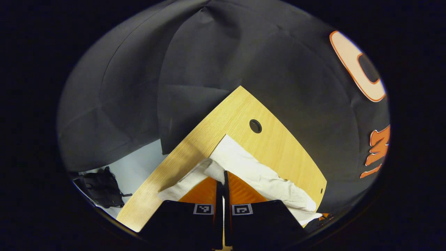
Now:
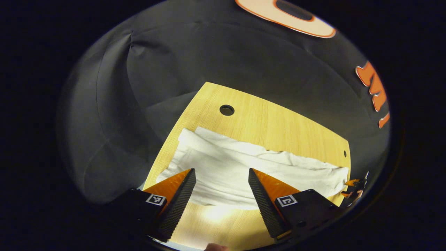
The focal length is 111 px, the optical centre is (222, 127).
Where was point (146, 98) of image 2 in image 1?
[175, 75]
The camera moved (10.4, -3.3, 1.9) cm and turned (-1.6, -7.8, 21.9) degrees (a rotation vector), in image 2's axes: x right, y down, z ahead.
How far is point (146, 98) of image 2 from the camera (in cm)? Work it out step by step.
Same point in image 1: (175, 75)
Lens distortion: too large to triangulate
Depth ≈ 35.8 cm
